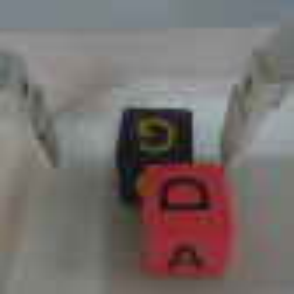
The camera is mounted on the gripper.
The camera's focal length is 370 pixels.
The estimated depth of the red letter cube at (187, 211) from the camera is 15 cm.
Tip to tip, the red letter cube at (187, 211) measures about 5 cm.
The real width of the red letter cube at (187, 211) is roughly 3 cm.
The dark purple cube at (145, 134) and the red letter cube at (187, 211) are 4 cm apart.
